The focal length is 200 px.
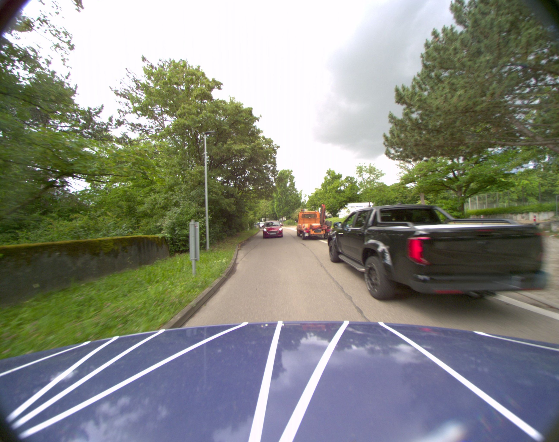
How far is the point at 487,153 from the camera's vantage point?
958 inches

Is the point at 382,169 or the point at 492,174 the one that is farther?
the point at 382,169

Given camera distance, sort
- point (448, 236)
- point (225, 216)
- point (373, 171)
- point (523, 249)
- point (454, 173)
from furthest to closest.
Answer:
1. point (373, 171)
2. point (454, 173)
3. point (225, 216)
4. point (448, 236)
5. point (523, 249)

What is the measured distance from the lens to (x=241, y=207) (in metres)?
16.4

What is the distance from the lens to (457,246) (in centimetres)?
192

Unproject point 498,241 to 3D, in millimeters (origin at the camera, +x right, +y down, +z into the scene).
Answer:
(2276, 192, 2055)

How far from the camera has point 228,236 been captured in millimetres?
16975

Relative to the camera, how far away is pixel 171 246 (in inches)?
364

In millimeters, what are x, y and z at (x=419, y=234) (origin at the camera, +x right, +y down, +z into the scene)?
(1915, 157, 2712)

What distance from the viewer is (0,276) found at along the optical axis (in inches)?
127

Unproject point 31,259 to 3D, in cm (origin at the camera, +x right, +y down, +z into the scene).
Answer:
(-458, 67, 362)

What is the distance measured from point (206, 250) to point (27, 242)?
11698mm

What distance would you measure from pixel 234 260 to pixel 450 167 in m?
29.2

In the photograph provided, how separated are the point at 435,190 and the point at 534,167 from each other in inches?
398

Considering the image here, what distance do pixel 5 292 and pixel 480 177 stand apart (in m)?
33.1

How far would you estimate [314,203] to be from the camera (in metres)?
41.6

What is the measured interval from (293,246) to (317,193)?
3651cm

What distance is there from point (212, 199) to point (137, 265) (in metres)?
4.93

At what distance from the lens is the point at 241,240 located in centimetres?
1551

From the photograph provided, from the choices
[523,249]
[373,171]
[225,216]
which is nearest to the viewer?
[523,249]

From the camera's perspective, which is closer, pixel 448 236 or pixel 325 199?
pixel 448 236

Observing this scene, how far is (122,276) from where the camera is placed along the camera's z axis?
17.8 ft
